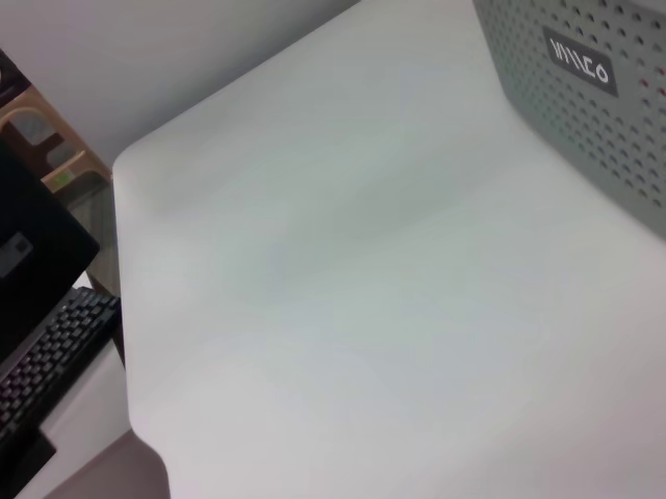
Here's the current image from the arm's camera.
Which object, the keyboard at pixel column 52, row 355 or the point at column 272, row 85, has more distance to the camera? the keyboard at pixel column 52, row 355
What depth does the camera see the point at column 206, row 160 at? 60.8 centimeters
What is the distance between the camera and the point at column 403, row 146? 48.6 centimeters
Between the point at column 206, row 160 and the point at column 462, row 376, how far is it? 36.9 centimeters
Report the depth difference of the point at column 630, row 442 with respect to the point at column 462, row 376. -5.7 centimeters
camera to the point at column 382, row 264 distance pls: 41.4 centimeters
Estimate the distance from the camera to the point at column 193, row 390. 41.8 centimeters
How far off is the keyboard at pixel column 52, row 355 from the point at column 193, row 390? 49.0 centimeters
